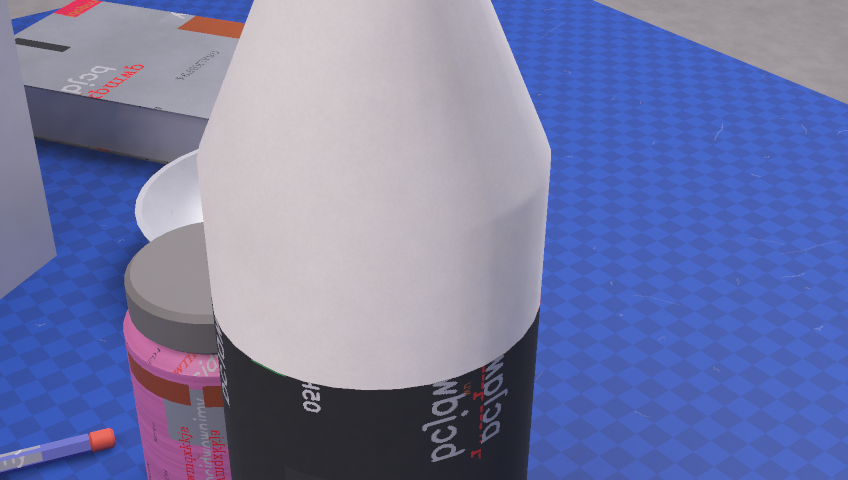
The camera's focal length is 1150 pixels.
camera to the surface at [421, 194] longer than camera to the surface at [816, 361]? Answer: No
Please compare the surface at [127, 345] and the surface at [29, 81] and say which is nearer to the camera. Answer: The surface at [127, 345]
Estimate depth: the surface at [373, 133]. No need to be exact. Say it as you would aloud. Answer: Twenty-one centimetres
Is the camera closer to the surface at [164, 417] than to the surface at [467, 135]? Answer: No
